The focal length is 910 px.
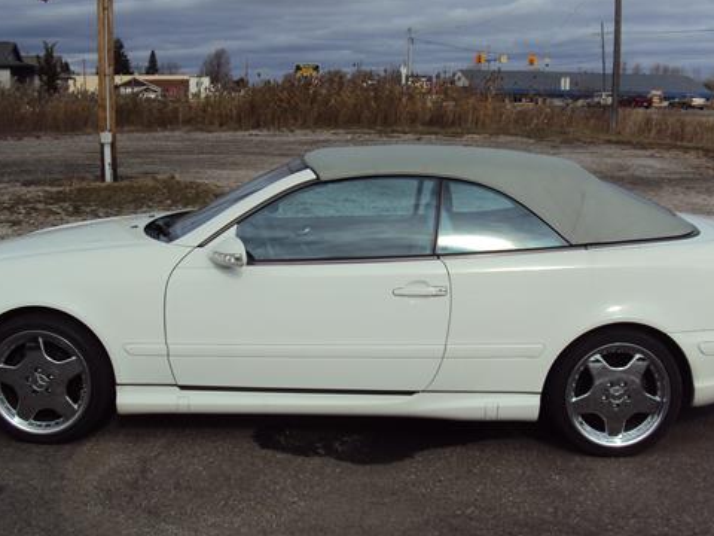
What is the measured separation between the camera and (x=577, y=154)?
62.6ft

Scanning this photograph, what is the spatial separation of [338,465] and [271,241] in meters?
1.06

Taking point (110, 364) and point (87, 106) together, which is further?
point (87, 106)

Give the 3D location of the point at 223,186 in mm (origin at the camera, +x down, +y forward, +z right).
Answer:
(-1183, 13296, -1942)

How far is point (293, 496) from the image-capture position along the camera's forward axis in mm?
3744

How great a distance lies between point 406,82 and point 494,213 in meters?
23.1

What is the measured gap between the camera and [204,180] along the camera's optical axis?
14.0m

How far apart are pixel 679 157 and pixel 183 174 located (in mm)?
10090

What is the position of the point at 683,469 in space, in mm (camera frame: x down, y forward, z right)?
(904, 4038, 1464)

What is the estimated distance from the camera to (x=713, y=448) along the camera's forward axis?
4.27 meters

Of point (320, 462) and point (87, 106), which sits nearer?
point (320, 462)

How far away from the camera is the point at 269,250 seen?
4196 mm

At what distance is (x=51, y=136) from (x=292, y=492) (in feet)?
76.3

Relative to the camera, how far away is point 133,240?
174 inches

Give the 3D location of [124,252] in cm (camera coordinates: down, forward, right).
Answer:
(-7, 425, -108)

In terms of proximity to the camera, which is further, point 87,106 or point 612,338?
point 87,106

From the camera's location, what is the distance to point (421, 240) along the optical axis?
13.7 ft

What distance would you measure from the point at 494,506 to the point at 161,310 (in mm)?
1704

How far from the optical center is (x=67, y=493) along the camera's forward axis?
3755 millimetres

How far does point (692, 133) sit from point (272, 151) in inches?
462

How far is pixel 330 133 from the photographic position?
2468 cm
